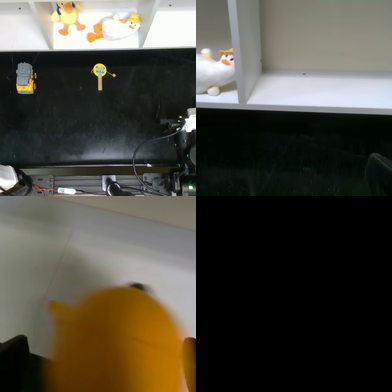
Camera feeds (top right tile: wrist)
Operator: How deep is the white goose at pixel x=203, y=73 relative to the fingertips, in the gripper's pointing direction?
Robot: Approx. 0.229 meters.
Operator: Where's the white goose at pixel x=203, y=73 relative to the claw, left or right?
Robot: Left.
